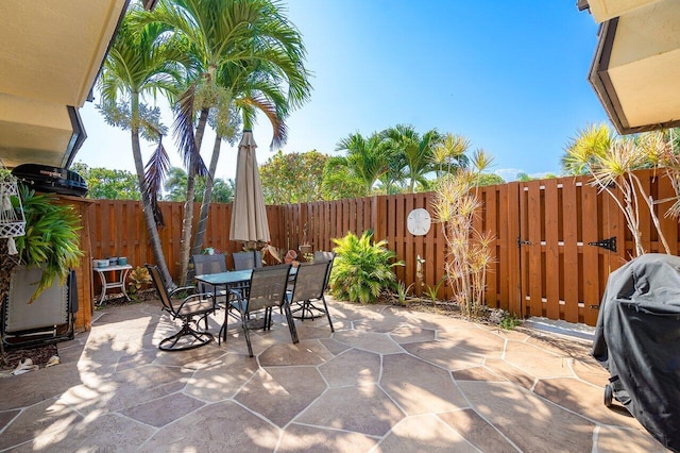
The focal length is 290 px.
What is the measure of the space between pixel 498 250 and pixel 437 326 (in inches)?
62.2

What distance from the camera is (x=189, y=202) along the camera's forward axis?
6090 millimetres

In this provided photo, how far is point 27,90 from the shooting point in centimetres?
285

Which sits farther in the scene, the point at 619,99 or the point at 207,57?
the point at 207,57

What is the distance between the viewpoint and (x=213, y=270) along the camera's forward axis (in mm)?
4875

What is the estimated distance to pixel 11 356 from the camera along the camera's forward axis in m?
3.14

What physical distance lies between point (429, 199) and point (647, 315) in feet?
12.4

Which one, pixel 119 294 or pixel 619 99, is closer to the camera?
pixel 619 99

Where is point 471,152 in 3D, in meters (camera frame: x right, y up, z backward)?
(2.00, 1.13, -4.48)

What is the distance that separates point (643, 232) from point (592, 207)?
536 mm

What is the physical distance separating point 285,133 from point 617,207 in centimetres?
616

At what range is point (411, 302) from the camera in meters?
5.29

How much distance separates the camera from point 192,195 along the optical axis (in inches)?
238

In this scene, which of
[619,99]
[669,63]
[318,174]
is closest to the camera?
[669,63]

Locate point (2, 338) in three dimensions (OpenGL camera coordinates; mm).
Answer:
(-3707, -1232, -3221)

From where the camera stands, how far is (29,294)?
333cm

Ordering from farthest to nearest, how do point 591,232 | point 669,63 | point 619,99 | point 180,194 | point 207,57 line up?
point 180,194
point 207,57
point 591,232
point 619,99
point 669,63

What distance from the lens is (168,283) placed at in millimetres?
5773

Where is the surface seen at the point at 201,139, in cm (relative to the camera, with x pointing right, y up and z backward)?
(-283, 177, -598)

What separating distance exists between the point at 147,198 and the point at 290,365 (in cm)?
476

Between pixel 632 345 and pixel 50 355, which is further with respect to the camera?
pixel 50 355

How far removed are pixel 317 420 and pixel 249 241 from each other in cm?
433

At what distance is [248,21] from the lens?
5.39 m
